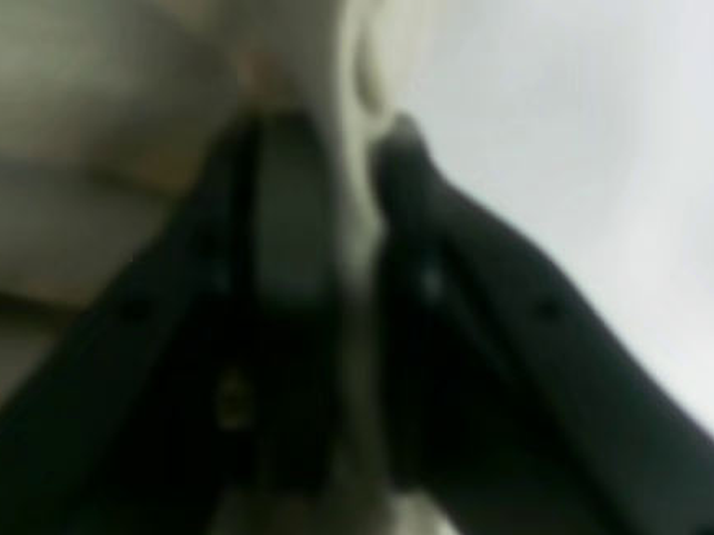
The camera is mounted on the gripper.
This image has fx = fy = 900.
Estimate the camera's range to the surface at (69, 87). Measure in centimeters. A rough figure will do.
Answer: Looks like 12 cm.
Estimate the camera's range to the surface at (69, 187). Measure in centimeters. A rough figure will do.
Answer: Looks like 13 cm.
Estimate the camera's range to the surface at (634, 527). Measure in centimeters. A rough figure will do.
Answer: Looks like 6 cm.
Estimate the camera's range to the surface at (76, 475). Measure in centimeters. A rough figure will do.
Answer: Looks like 7 cm.
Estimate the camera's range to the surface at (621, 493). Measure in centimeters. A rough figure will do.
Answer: Looks like 6 cm.
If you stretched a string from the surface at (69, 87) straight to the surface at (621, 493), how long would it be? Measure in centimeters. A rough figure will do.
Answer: That's roughly 9 cm.
